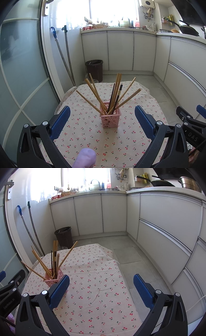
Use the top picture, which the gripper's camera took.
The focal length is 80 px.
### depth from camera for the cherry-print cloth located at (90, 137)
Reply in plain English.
Along the camera's viewing axis, the cherry-print cloth located at (90, 137) is 28.1 cm out.

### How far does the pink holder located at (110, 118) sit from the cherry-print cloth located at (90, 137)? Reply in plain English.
The 3D distance between the cherry-print cloth located at (90, 137) and the pink holder located at (110, 118) comes to 12.8 cm.

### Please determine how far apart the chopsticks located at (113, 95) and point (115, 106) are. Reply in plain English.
distance from the chopsticks located at (113, 95) to point (115, 106) is roughly 4.4 cm

